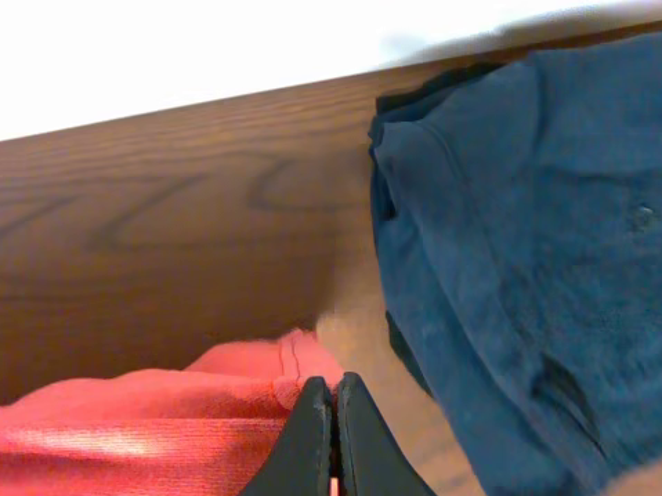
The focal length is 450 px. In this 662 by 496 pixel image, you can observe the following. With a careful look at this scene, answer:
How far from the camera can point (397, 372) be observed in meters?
0.34

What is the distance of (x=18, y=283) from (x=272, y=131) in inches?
9.81

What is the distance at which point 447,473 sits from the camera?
0.33 m

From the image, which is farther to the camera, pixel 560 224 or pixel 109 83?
pixel 109 83

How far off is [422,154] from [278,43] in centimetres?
14.8

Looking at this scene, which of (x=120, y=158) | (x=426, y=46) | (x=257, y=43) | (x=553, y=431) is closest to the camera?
(x=553, y=431)

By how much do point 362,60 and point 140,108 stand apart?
19.2cm

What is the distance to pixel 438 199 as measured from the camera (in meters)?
0.25

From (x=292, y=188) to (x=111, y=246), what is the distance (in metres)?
0.16

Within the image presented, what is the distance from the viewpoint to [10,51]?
0.29 meters

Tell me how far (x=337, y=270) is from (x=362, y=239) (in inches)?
1.25

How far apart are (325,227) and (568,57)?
0.668 feet

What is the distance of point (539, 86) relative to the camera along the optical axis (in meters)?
0.28

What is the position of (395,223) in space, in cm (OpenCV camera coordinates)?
(3.9, -1.5, 27.2)

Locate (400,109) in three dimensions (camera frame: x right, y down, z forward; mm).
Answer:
(48, -96, 312)

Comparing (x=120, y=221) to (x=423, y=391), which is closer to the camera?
(x=423, y=391)

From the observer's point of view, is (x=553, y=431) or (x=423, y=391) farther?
(x=423, y=391)

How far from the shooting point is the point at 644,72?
25.5 centimetres

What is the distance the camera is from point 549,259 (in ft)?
0.86

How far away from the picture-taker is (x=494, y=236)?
0.25 meters

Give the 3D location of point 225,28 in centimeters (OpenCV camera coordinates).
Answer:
(-7.1, -14.9, 30.1)

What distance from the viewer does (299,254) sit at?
1.193ft

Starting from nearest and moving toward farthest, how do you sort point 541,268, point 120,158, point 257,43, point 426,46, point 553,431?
1. point 553,431
2. point 541,268
3. point 257,43
4. point 426,46
5. point 120,158
